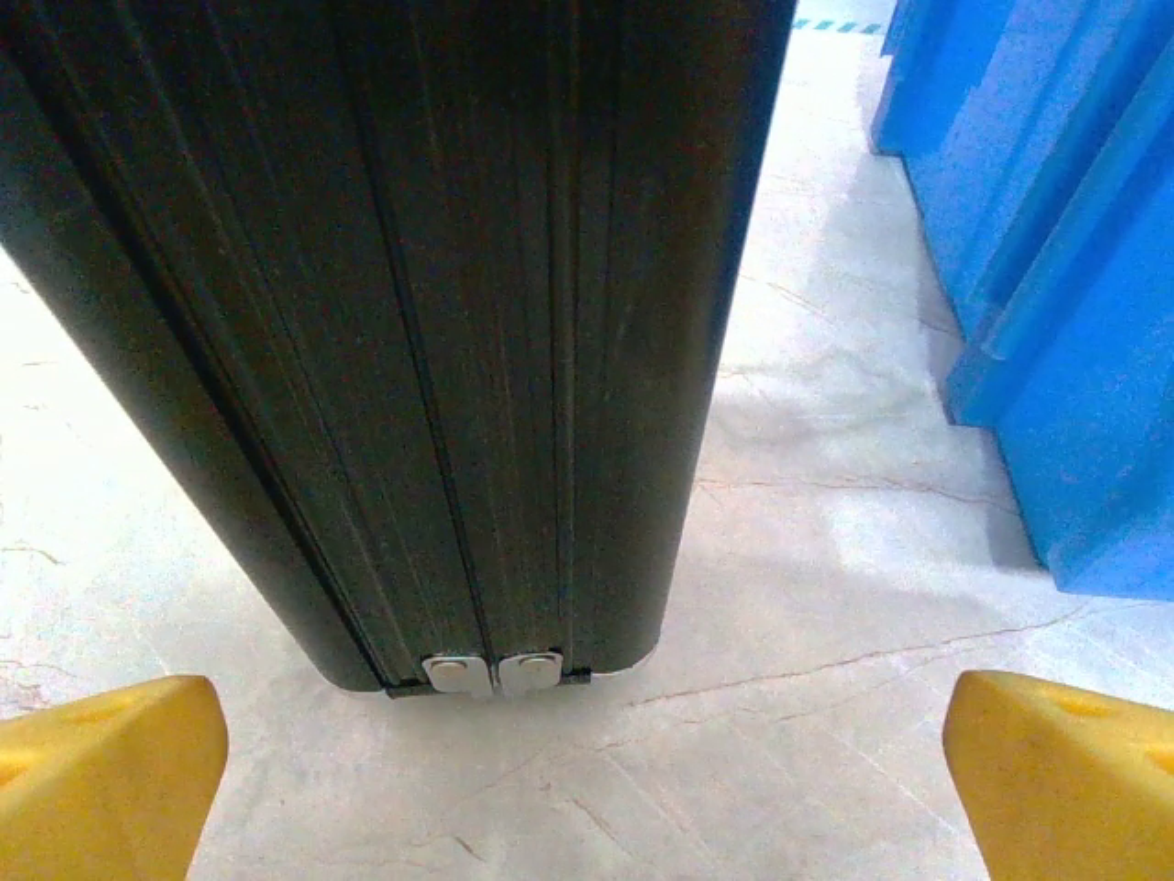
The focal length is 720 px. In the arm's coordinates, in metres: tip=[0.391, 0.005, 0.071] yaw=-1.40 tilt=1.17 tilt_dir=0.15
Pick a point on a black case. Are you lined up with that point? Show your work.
Black case: pixel (393, 261)
Spot straight below the gripper: (572, 821)
Error right in the picture ≈ -0.019 m
Error up in the picture ≈ 0.021 m
Picture right, in the arm's axes = (cos(yaw), sin(yaw)) = (cos(-1.40), sin(-1.40)) = (0.170, -0.985)
Picture up, in the arm's axes = (-sin(yaw), cos(yaw)) = (0.985, 0.170)
Move = error right × picture right + error up × picture up = -0.019 × (0.170, -0.985) + 0.021 × (0.985, 0.170) = (0.017, 0.022) m
New position = tip + move = (0.391, 0.005) + (0.017, 0.022) = (0.408, 0.027) m
Distance to move = √(0.017² + 0.022²) = 0.028 m
Lined up (within 0.02 m)? 0.028 ≥ 0.02, so no
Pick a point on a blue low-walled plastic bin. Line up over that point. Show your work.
Blue low-walled plastic bin: pixel (1024, 114)
Spot straight below the gripper: (572, 821)
Error right in the picture ≈ 0.107 m
Error up in the picture ≈ 0.135 m
Picture right, in the arm's axes = (cos(yaw), sin(yaw)) = (cos(-1.40), sin(-1.40)) = (0.170, -0.985)
Picture up, in the arm's axes = (-sin(yaw), cos(yaw)) = (0.985, 0.170)
Move = error right × picture right + error up × picture up = 0.107 × (0.170, -0.985) + 0.135 × (0.985, 0.170) = (0.151, -0.082) m
New position = tip + move = (0.391, 0.005) + (0.151, -0.082) = (0.542, -0.077) m
Distance to move = √(0.151² + (-0.082)²) = 0.172 m
Lined up before moving (within 0.02 m)? 0.172 ≥ 0.02, so no
